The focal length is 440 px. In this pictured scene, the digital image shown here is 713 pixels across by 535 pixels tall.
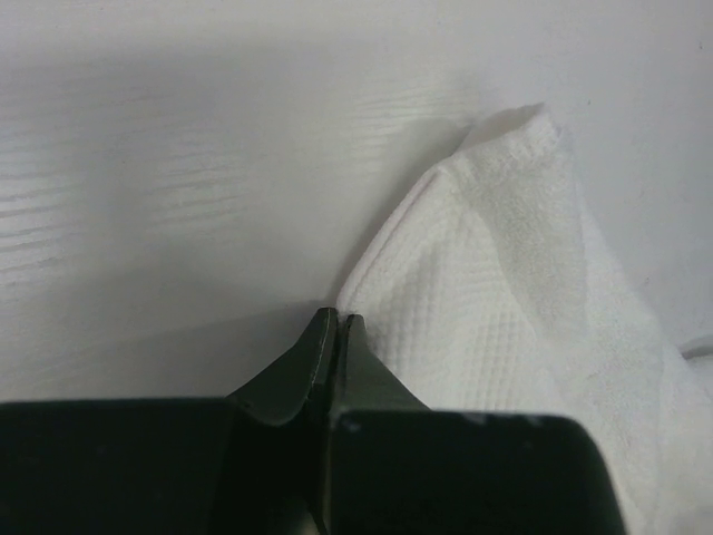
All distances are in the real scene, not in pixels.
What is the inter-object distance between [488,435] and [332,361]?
7.1 cm

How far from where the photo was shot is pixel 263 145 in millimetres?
133

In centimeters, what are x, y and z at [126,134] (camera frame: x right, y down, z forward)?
(-6.0, -3.7, 11.5)

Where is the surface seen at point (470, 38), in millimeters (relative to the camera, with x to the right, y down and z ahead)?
(44, -88, 163)

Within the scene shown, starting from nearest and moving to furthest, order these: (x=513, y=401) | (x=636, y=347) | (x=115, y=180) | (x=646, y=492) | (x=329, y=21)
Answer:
(x=115, y=180), (x=329, y=21), (x=513, y=401), (x=636, y=347), (x=646, y=492)

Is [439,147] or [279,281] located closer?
[279,281]

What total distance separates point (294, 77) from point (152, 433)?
0.125 m

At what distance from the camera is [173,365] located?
0.132 metres

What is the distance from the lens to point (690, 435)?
0.255 m

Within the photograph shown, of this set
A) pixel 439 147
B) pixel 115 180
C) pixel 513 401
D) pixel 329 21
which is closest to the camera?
pixel 115 180

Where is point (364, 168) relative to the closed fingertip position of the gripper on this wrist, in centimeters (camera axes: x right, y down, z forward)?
(0.9, -5.3, 0.2)

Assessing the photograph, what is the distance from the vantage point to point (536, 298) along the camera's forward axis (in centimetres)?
17.9

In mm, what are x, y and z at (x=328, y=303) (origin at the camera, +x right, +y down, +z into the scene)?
(-9, 11, 154)

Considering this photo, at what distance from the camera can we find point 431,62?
0.157m

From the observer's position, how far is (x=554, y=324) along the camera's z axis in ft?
0.613

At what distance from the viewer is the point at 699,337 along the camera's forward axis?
0.298m

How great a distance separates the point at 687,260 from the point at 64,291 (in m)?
0.328

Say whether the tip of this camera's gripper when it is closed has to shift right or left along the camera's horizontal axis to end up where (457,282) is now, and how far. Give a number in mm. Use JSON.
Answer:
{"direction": "right", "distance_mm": 43}

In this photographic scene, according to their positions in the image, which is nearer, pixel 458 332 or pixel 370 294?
pixel 370 294

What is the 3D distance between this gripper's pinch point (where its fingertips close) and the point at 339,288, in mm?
13

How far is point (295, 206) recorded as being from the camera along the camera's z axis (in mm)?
142

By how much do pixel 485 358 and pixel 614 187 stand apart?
12.1 centimetres

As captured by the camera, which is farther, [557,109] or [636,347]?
[636,347]

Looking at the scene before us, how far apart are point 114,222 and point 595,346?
20.8 cm

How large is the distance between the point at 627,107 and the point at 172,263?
0.224 meters

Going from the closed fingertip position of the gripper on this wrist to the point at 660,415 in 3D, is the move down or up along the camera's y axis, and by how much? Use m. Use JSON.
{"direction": "down", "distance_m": 0.062}

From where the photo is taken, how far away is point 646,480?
0.796 feet
